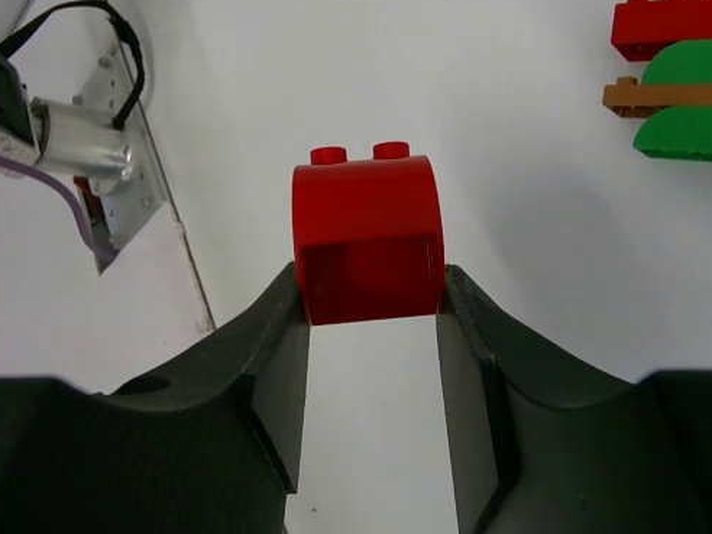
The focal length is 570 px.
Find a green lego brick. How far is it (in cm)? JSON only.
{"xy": [711, 135], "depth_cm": 23.5}
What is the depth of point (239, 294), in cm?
44.4
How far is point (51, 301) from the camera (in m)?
0.619
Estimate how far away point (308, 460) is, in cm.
38.4
